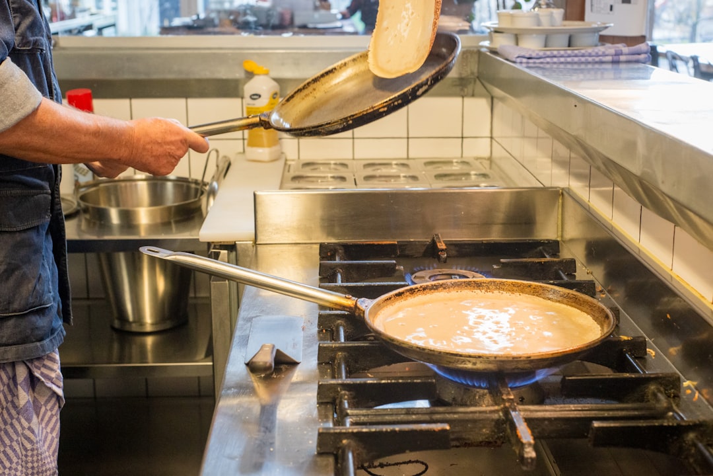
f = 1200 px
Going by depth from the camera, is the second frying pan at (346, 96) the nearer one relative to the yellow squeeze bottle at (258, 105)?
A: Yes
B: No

A

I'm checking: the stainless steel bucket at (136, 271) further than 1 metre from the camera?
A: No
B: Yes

B

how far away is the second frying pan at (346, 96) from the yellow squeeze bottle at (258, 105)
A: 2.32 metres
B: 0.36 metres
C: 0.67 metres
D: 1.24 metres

C

